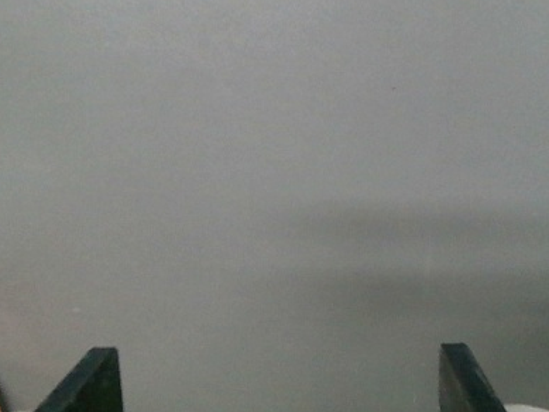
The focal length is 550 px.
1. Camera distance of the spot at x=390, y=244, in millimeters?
574 millimeters
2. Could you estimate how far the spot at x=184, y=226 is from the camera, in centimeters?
58.2 centimeters
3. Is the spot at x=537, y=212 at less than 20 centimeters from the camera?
no
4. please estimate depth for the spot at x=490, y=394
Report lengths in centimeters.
12.0 centimeters
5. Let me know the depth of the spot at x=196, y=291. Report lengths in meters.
0.600 meters
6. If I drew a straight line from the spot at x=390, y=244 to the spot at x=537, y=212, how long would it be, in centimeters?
15.8 centimeters
